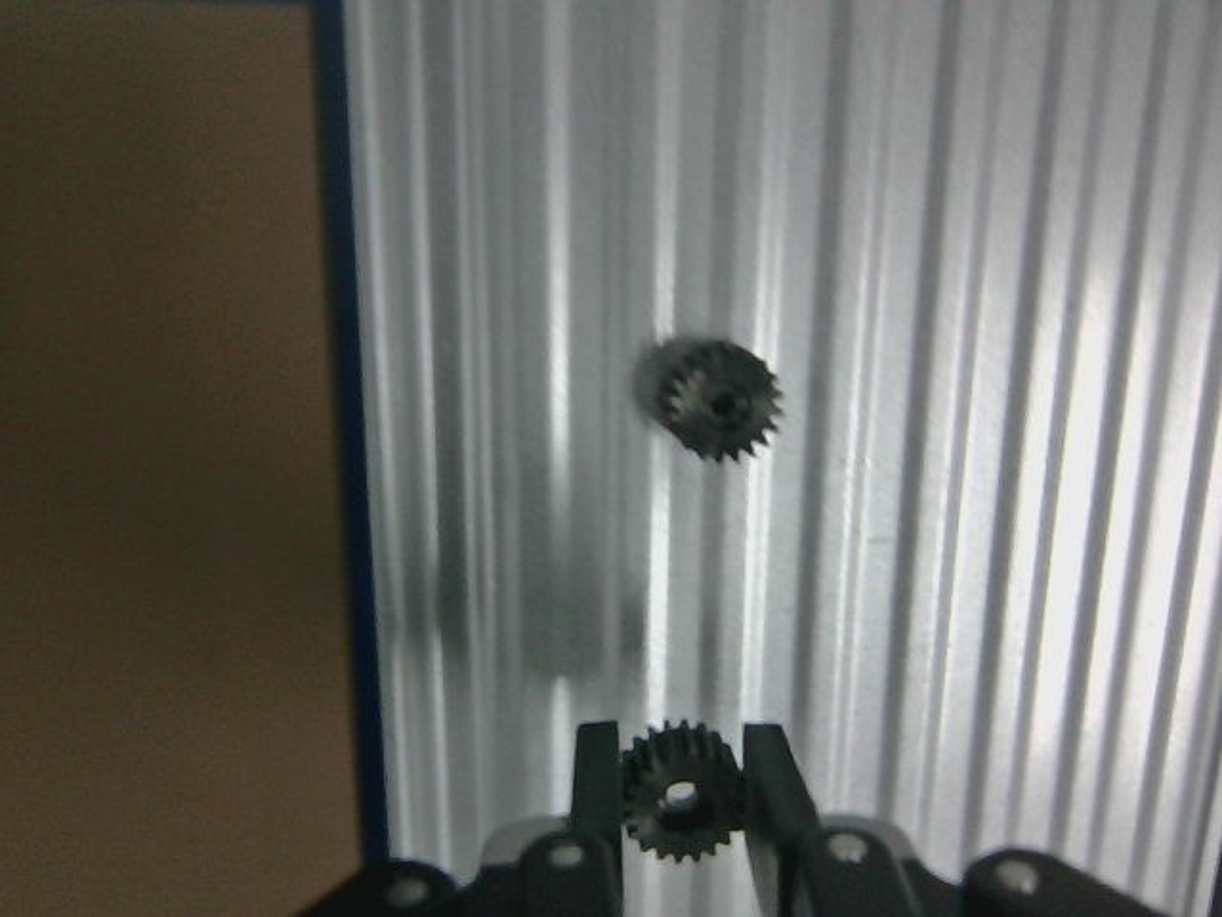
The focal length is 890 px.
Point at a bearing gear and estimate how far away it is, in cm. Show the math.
Location: (680, 772)
Endpoints: (681, 723), (686, 856)
Span in the image = sqrt((686 - 681)**2 + (856 - 723)**2) = 133 px
Actual span ~ 2.0 cm
Distance = focal length * actual span / span in the image = 890 * 2.0 / 133 = 13.4 cm
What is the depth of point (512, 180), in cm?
16.7
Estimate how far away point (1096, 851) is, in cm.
20.6
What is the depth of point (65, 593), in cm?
17.9
